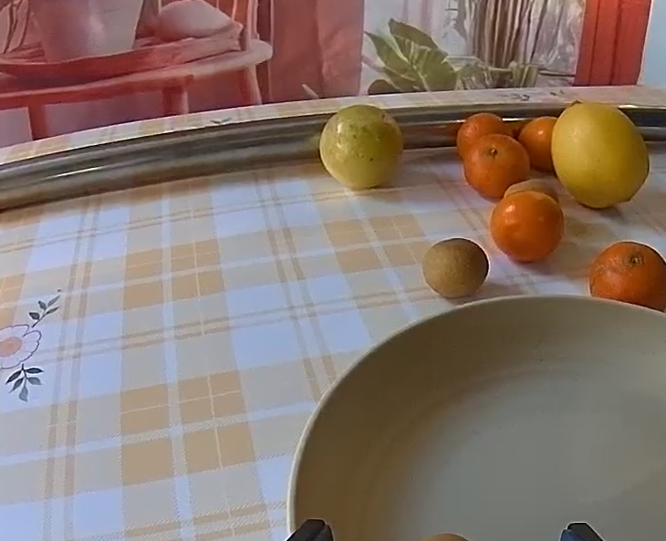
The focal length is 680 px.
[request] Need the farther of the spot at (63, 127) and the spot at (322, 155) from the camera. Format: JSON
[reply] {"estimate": "spot at (63, 127)"}
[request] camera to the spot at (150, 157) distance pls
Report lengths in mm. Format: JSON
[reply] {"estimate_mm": 403}
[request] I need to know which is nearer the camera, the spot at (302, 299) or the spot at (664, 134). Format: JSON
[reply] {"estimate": "spot at (302, 299)"}
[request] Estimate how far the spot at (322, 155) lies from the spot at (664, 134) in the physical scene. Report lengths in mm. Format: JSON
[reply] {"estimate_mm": 258}
